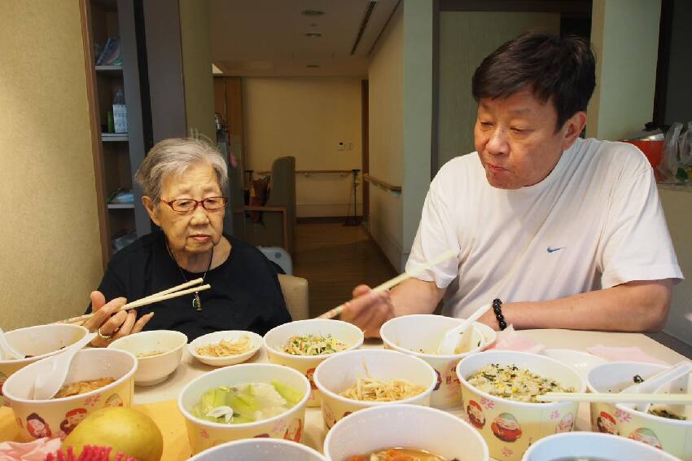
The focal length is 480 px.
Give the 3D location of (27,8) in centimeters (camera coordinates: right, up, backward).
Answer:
(-97, 67, -147)

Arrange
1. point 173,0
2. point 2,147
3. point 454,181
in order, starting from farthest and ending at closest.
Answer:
1. point 173,0
2. point 454,181
3. point 2,147

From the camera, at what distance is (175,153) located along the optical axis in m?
1.62

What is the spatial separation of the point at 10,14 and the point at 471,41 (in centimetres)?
411

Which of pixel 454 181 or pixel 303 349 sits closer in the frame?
pixel 303 349

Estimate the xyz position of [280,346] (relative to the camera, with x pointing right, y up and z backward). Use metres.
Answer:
(-0.14, -0.25, -1.04)

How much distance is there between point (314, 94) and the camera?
30.9ft

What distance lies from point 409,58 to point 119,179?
2778mm

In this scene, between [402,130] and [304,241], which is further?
[304,241]

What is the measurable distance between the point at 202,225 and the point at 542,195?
1093mm

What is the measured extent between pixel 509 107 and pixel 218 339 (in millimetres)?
969

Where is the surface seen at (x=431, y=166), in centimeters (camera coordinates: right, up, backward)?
(85, 63, -479)

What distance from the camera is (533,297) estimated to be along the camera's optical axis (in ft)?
5.05

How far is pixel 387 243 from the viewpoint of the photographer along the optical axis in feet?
19.5

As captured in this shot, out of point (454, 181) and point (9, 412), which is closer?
point (9, 412)

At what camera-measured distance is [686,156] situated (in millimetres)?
2572

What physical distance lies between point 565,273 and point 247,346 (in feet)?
3.24

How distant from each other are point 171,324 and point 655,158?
2.66 metres

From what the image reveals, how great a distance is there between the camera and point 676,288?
2.48 m

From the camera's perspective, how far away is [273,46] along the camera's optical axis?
6781 millimetres

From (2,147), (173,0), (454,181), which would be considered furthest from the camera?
(173,0)

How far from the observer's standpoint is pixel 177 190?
5.20ft

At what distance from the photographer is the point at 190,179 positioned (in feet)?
5.26
